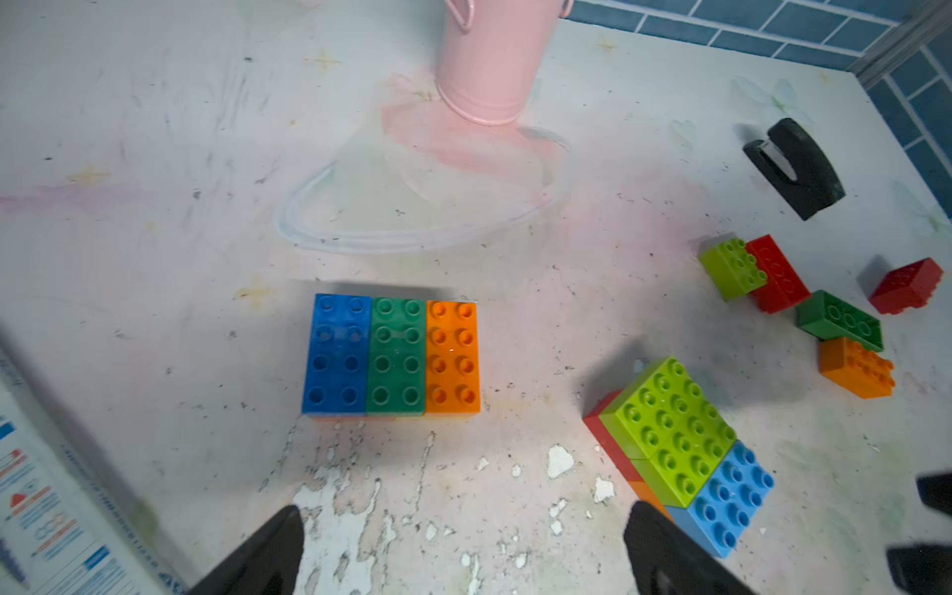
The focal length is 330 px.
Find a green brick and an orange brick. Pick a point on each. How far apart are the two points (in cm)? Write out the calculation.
Green brick: pixel (398, 319), depth ≈ 19.9 cm
Orange brick: pixel (451, 317), depth ≈ 20.6 cm
Offset in the image plane ≈ 3.1 cm
Depth offset = 20.6 − 19.9 = 0.7 cm
Straight-line distance = √(offset in the image plane² + depth offset²) = √(3.1² + 0.7²) = 3.2 cm
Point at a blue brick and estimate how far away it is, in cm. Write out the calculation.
Position in the image: (335, 381)
Opposite edges: (333, 416), (340, 295)
Apparent span = √((340 − 333)² + (416 − 295)²) = 121 px
True span ≈ 6.4 cm
Distance from the camera = focal length × true span / apparent span = 330 × 6.4 / 121 = 17.5 cm
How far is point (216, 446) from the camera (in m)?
0.19
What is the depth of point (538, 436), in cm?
23.1
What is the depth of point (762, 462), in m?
0.26
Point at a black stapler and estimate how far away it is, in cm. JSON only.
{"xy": [811, 191], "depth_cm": 35.7}
